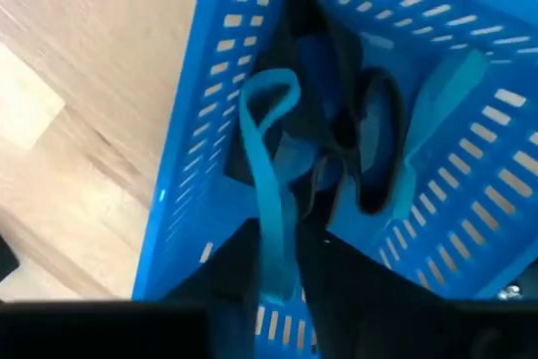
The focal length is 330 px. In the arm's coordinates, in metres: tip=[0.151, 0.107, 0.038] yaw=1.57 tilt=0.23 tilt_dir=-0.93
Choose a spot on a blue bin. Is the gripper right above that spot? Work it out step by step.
Blue bin: pixel (490, 213)
Where the gripper would land: (283, 233)
Error right in the image: about 0.068 m
Error up in the image: about 0.006 m
Image right, in the arm's axes = (cos(yaw), sin(yaw)) = (cos(1.57), sin(1.57)) = (0.001, 1.000)
Image up, in the arm's axes = (-sin(yaw), cos(yaw)) = (-1.000, 0.001)
Move = error right * image right + error up * image up = 0.068 * (0.001, 1.000) + 0.006 * (-1.000, 0.001) = (-0.006, 0.068) m
Target = tip + move = (0.151, 0.107) + (-0.006, 0.068) = (0.145, 0.175) m
Length of the move = sqrt((-0.006)^2 + 0.068^2) = 0.068 m
Lined up (within 0.02 m)? 0.068 >= 0.02, so no
